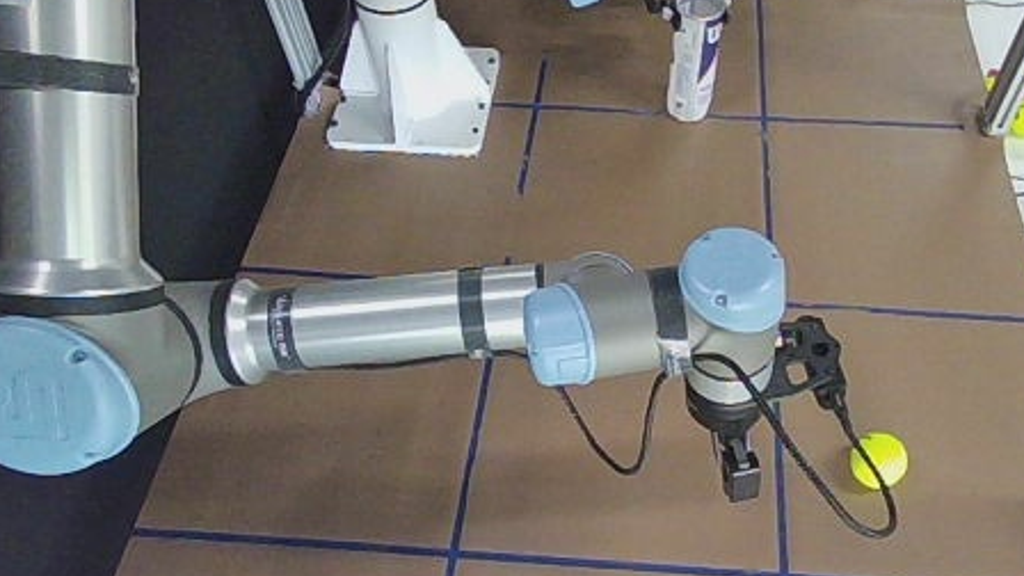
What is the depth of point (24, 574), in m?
0.989
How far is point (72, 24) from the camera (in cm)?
54.9
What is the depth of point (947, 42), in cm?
158.5
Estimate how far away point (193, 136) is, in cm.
127.3
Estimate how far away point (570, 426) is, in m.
1.125
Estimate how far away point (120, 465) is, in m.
1.166
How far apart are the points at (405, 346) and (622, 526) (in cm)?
42.8
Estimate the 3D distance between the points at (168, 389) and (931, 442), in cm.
89.7
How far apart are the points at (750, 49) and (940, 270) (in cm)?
57.5
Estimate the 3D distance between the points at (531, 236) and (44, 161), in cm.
79.3
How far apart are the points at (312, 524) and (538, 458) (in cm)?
28.8
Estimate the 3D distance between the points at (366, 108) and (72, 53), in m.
0.920
